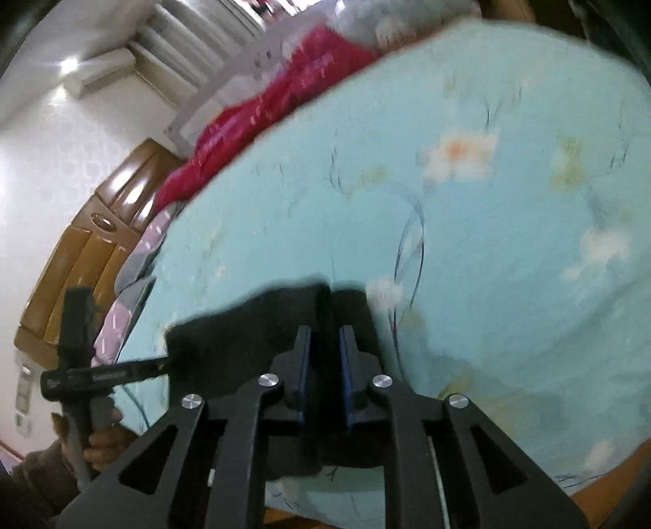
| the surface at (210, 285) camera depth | 0.42 m |
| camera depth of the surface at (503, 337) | 0.12 m |
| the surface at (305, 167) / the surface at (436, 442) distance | 0.45 m |
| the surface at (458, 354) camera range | 0.13 m |
